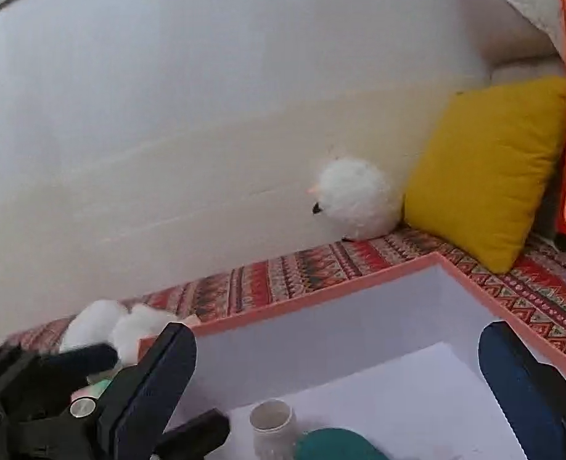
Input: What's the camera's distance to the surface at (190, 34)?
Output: 75.3 centimetres
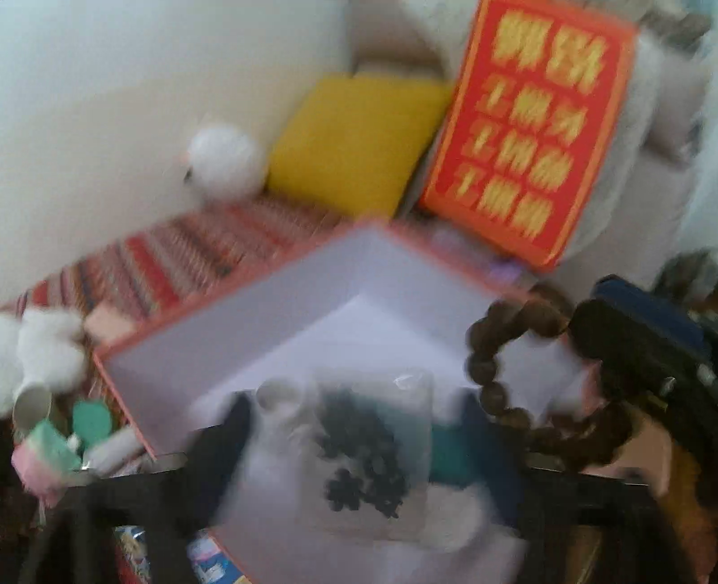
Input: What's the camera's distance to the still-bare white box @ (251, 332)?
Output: 33.3 centimetres
